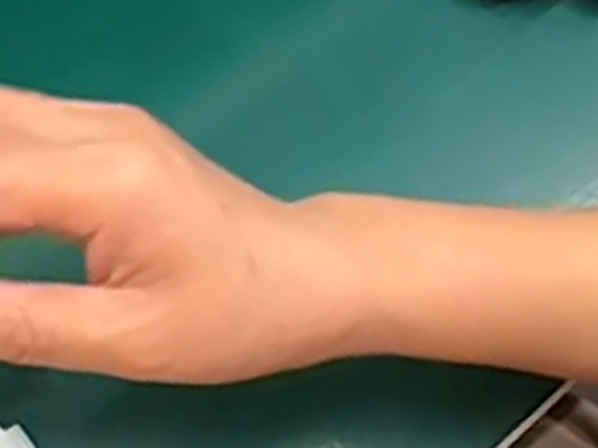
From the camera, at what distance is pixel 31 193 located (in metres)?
0.26

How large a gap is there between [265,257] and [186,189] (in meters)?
0.03

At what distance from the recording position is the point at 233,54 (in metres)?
0.50

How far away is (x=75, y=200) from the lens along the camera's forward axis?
10.25 inches

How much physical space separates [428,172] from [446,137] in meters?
0.02

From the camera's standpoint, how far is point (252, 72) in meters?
0.50

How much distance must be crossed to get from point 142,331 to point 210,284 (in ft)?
0.07

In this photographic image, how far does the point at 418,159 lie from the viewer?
500mm

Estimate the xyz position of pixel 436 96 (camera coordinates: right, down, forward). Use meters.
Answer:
(0.060, -0.057, 0.493)

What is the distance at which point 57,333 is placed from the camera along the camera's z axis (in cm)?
26.9

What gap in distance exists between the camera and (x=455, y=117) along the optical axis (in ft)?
1.62

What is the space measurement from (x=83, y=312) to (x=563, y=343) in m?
0.14

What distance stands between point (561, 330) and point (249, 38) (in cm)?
22.4

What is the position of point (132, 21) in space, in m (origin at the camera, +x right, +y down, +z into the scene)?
(-0.077, -0.094, 0.503)

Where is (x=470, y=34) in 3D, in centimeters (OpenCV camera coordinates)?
(7.4, -8.3, 48.5)

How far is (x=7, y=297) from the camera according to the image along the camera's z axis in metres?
0.27

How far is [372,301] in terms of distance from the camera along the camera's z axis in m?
0.30

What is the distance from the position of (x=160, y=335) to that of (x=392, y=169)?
0.811 feet
